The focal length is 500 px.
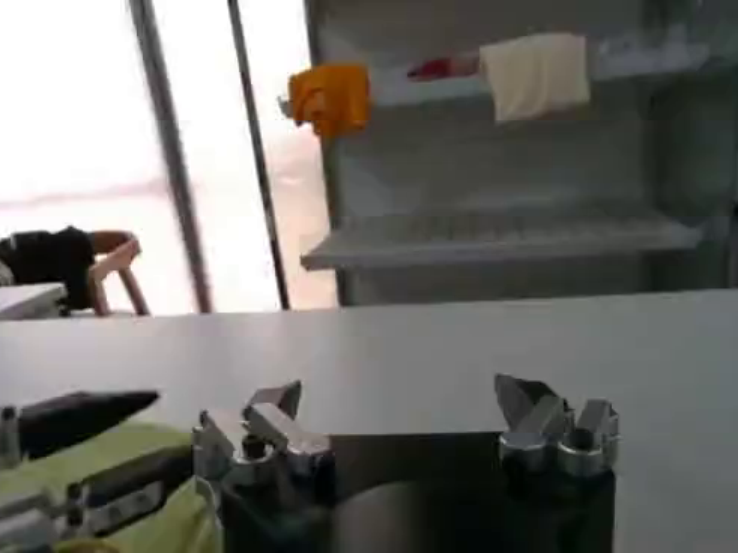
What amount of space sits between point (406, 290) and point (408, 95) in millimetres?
649

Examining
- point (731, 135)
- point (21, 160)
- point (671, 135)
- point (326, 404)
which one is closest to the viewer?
point (326, 404)

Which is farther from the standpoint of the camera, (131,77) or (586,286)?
(131,77)

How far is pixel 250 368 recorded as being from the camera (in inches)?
20.35

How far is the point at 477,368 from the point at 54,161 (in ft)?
7.293

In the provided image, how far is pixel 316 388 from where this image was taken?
458 mm

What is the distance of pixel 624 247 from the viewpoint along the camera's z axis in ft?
3.476

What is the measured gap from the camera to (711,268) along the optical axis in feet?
3.390

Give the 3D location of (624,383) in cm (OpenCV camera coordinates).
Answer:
(20.9, 8.8, 39.5)

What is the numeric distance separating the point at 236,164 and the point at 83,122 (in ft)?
2.238

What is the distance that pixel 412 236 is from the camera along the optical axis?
128.8cm

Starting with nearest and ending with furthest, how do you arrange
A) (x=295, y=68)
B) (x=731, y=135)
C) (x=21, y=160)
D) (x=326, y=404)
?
(x=326, y=404) < (x=731, y=135) < (x=295, y=68) < (x=21, y=160)

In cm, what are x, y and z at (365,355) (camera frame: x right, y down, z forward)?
(-0.3, 8.1, 51.1)

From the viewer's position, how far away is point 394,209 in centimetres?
153.1

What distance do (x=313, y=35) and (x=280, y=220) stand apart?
2.113 feet

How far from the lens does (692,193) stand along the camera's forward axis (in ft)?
3.673

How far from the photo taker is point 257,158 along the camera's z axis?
1.100 m

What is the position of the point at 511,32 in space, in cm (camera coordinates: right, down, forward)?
(39.1, -66.6, 135.0)

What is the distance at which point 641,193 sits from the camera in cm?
135.3

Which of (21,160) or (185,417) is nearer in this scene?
(185,417)

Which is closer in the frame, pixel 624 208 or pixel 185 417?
pixel 185 417

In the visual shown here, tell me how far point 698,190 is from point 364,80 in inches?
31.02

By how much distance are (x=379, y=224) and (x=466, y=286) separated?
333mm
